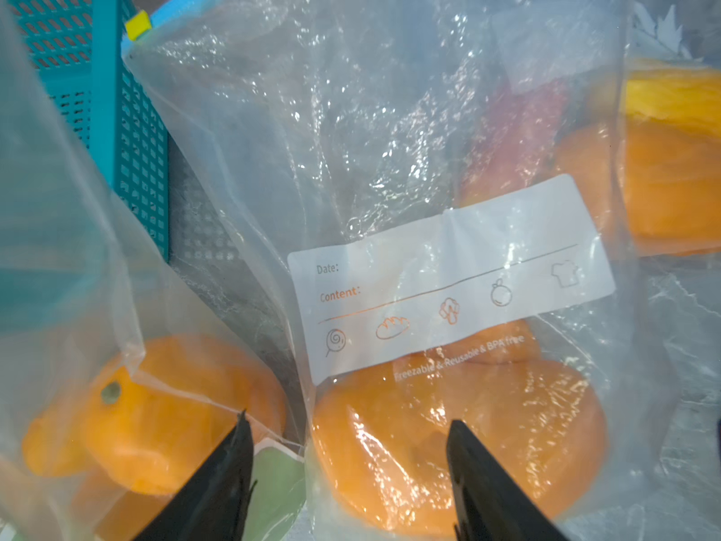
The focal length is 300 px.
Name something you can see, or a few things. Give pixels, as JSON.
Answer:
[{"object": "clear zip-top bag", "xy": [441, 272]}]

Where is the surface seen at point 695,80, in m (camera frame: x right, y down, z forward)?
(0.222, -0.117, 0.207)

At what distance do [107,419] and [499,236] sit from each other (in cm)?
17.2

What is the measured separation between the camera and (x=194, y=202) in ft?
0.886

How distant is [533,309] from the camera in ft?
0.427

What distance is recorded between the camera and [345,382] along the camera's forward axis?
0.137 metres

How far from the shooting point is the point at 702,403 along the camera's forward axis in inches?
9.30

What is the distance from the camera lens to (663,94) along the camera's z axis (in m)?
0.207

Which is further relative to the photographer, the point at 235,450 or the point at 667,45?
the point at 667,45

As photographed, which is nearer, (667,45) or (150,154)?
(150,154)

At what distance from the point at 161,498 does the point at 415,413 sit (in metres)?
0.112

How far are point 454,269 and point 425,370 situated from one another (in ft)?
0.145

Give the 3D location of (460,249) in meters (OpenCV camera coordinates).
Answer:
(0.044, -0.009, 0.137)

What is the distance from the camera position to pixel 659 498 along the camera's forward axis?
23.3cm

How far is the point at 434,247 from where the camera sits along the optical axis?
0.452 ft

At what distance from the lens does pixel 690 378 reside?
23.8cm

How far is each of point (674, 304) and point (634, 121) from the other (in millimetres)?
137

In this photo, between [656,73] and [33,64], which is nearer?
[656,73]
